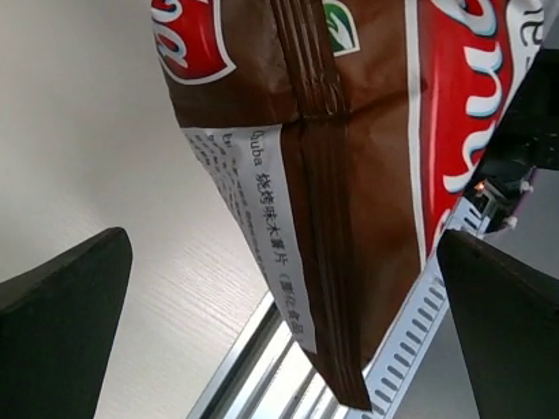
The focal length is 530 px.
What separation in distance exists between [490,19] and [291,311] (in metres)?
0.111

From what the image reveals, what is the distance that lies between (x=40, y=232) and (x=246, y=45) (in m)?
0.283

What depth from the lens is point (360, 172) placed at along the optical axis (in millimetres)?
148

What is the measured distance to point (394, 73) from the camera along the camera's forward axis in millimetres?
142

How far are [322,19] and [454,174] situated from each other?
0.063 m

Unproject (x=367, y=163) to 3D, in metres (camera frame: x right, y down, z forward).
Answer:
(0.024, -0.013, 0.147)

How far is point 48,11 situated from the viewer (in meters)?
0.380

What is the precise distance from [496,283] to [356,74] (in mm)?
65

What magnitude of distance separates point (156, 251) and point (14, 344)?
308 millimetres

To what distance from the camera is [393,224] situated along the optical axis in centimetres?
15.5

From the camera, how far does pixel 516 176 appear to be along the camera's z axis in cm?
38.4

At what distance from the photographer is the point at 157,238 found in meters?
0.395

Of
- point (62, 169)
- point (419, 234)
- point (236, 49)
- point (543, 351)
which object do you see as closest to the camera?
point (543, 351)

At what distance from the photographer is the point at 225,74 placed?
0.144 meters

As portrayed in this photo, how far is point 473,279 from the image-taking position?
0.126m

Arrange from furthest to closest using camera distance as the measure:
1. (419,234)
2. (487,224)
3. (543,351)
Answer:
(487,224)
(419,234)
(543,351)

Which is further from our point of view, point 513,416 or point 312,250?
point 312,250

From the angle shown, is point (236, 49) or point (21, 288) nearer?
point (21, 288)

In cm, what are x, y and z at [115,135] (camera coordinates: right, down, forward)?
(-12.0, -5.4, 39.1)

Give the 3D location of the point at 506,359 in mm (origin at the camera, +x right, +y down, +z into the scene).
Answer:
(46, 30, 108)

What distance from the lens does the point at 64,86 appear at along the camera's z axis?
380 mm

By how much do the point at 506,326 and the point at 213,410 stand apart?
33.1 cm

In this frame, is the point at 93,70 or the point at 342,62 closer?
the point at 342,62
